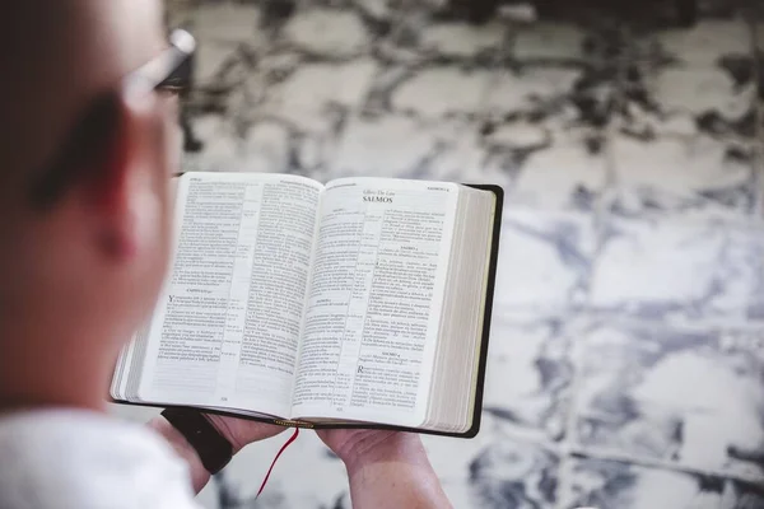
Measure the open book for me, longest side.
25.6 centimeters.
Depth of the eyeglasses from the viewer?
58.5 centimeters.
